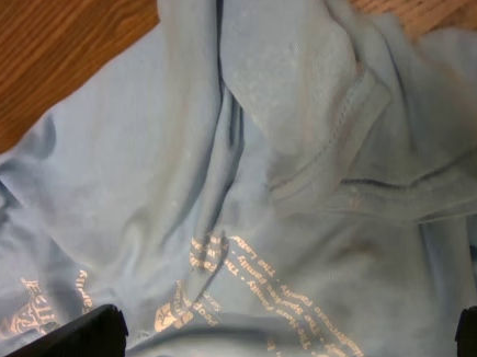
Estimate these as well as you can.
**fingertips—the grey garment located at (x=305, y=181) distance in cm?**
9.7 centimetres

